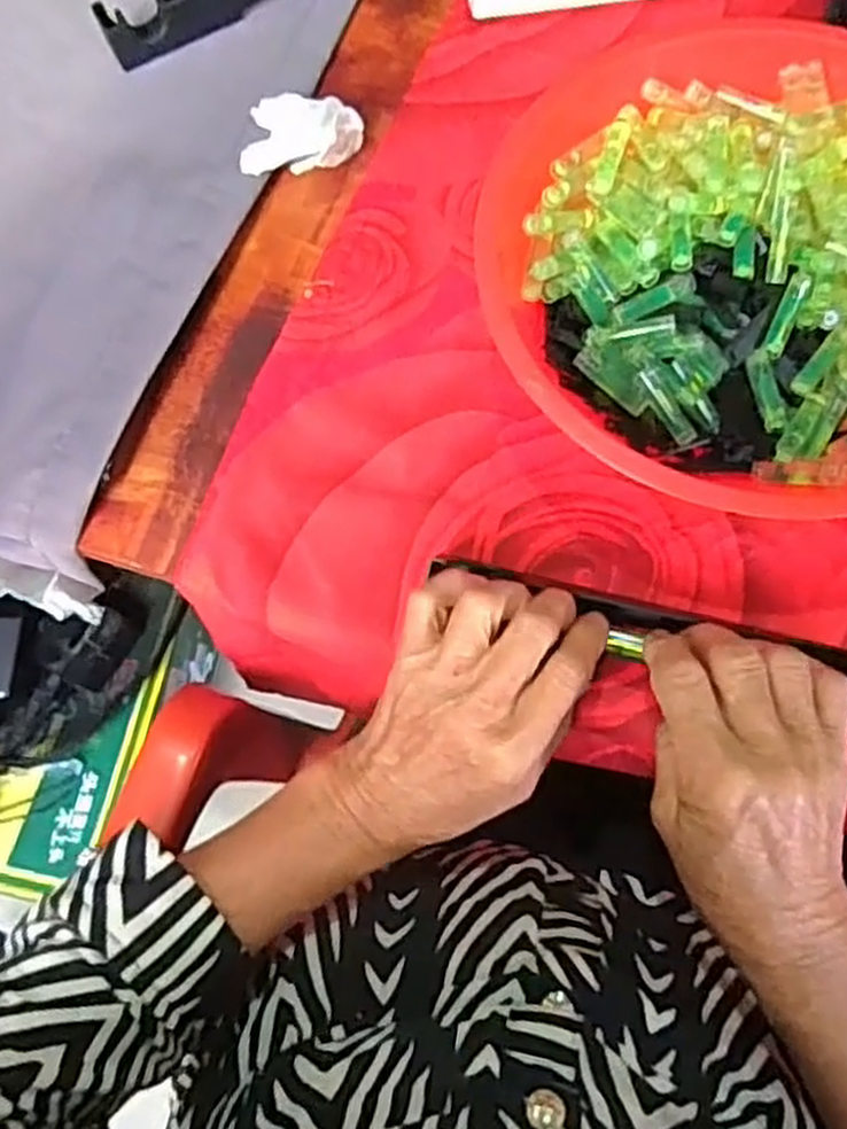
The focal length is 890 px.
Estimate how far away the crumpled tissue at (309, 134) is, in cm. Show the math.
Edges: (241, 152), (362, 144)
Actual size ≈ 6.6 cm
Size in pixels = √((362 − 241)² + (152 − 144)²) = 121 px
Depth = focal length × actual size / size in pixels = 890 × 6.6 / 121 = 48.5 cm
